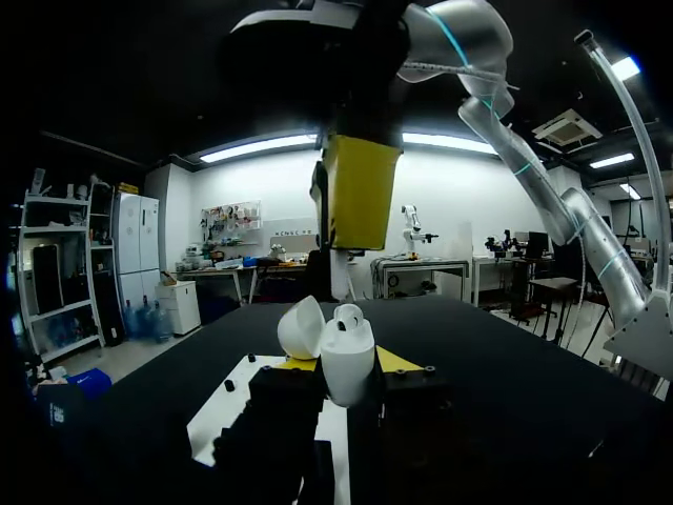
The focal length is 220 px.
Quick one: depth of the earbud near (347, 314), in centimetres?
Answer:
11.6cm
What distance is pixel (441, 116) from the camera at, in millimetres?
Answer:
2523mm
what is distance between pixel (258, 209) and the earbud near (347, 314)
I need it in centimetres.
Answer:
336.3cm
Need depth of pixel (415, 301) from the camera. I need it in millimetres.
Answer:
649mm
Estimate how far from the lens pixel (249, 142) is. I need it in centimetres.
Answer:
252.1cm
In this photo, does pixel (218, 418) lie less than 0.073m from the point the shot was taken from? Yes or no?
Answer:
no
